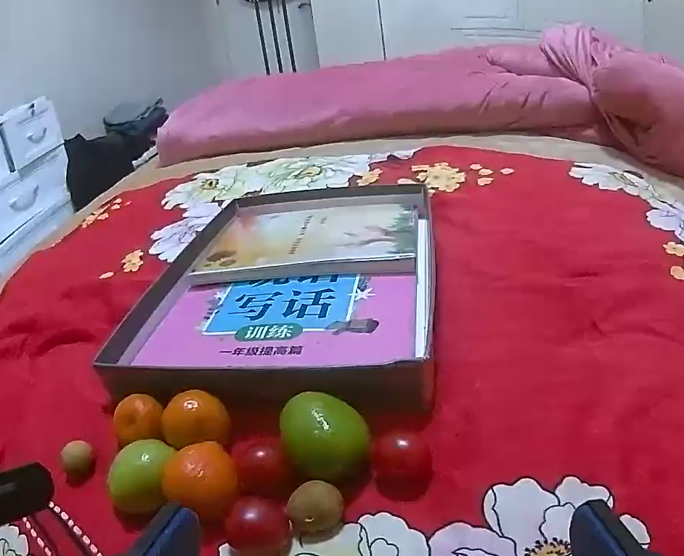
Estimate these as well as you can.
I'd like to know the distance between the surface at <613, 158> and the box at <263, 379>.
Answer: approx. 68.5 centimetres
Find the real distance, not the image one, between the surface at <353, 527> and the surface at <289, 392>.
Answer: approx. 8.7 centimetres
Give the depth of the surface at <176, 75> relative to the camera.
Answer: approx. 279.5 centimetres
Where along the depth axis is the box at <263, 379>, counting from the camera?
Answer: approx. 24.4 centimetres
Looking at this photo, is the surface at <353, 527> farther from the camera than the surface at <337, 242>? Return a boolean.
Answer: false
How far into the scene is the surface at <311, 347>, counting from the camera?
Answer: approx. 29.9 centimetres
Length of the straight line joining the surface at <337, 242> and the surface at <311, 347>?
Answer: approx. 14.4 centimetres
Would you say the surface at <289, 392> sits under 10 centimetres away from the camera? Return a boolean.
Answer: false
